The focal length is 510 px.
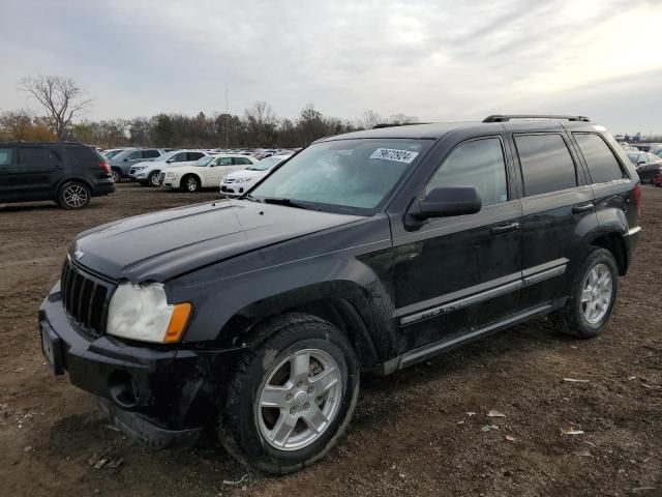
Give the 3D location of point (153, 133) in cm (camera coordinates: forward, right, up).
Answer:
(7594, -2647, 1721)

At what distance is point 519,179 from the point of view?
3.64m

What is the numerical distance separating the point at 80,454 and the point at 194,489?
2.49 ft

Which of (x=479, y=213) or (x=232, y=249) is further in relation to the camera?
(x=479, y=213)

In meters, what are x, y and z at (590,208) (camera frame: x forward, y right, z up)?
(4.09, 2.08, 0.32)

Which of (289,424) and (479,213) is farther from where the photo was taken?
(479,213)

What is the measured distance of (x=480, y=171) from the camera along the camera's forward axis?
3463mm

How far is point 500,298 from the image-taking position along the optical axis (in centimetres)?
346

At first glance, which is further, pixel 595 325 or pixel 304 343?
pixel 595 325

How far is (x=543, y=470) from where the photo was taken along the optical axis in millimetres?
2611

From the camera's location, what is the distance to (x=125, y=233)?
2.95 metres

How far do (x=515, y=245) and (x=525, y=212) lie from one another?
26 centimetres

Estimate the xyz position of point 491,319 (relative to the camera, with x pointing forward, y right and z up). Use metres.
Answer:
(3.48, 1.10, -0.48)

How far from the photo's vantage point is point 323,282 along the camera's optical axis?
2.55 m

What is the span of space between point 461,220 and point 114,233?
2.11 m

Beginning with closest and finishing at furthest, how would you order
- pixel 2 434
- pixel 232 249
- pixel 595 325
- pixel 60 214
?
pixel 232 249
pixel 2 434
pixel 595 325
pixel 60 214

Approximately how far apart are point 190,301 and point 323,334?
2.25ft

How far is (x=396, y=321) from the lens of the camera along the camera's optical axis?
2896mm

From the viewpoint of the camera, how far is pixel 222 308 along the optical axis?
2273 mm

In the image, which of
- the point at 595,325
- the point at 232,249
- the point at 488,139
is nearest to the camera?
the point at 232,249

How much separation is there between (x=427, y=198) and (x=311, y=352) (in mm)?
1106

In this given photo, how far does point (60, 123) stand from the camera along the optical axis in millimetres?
73812

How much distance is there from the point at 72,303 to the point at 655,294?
18.9ft
